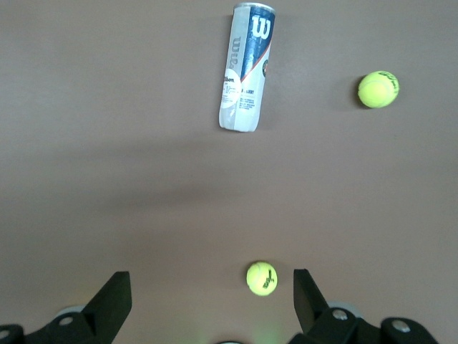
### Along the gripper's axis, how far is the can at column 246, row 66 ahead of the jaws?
Along the tool axis, the can at column 246, row 66 sits beyond the tool tip by 33.4 centimetres.

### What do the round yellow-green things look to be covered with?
They look to be covered with fuzzy felt.

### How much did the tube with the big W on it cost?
The photo doesn't show its price, so I can't tell.

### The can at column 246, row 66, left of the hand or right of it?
To bring the tool in line with the can at column 246, row 66, nudge it right.

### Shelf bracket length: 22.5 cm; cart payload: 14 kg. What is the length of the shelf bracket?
22.5 cm

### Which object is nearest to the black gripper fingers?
A tennis ball

